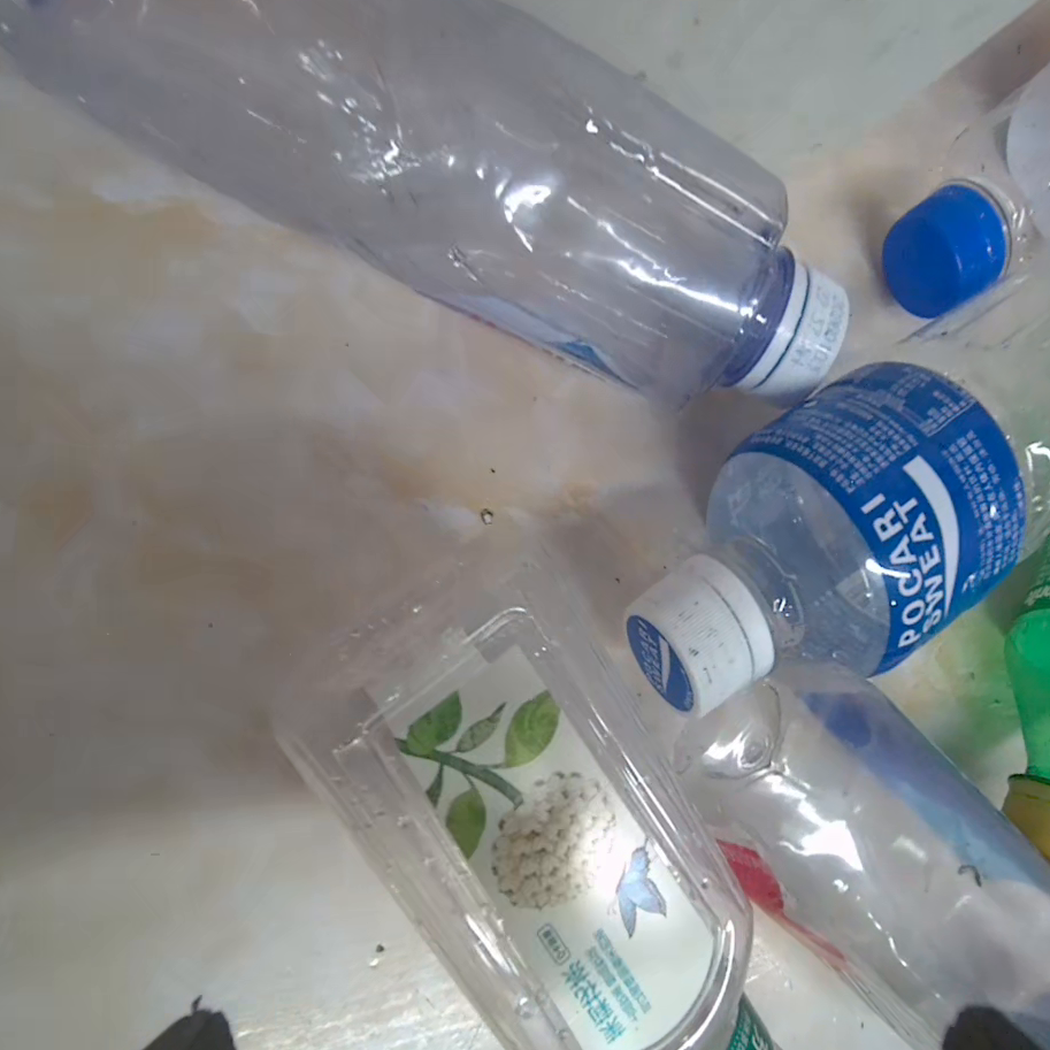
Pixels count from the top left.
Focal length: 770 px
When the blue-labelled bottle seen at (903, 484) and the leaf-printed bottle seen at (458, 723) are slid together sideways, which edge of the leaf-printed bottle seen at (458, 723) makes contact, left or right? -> Right.
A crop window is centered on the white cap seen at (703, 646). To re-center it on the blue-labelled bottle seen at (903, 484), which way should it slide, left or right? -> Right.
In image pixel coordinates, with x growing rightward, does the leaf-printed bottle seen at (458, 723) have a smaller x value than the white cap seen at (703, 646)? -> Yes.
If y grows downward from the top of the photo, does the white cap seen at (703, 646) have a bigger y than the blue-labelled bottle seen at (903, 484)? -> Yes.
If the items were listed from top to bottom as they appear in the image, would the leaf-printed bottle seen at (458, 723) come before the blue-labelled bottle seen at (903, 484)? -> No.
